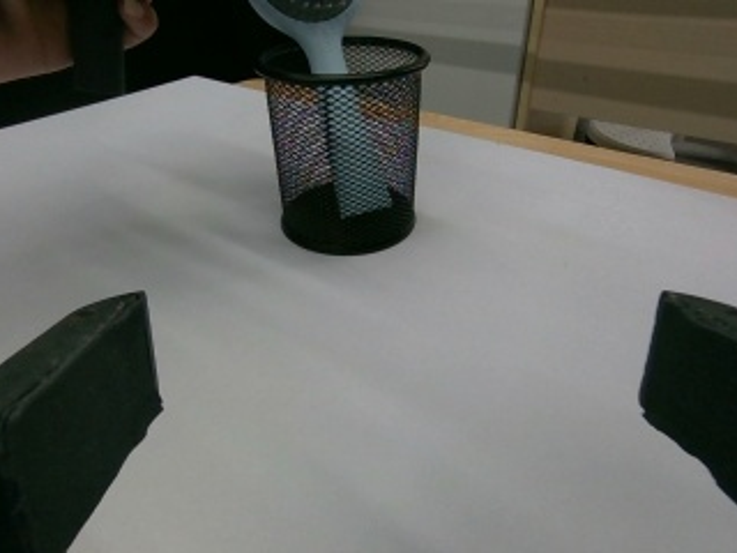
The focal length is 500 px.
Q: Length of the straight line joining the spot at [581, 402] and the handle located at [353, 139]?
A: 15.5 cm
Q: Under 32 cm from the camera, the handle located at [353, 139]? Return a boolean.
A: True
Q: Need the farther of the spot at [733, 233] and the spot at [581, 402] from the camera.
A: The spot at [733, 233]
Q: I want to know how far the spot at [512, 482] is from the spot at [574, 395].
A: 5.0 cm
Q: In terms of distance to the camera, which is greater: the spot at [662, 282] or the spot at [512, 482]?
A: The spot at [662, 282]
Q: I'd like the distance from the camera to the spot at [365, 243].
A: 28.0 cm
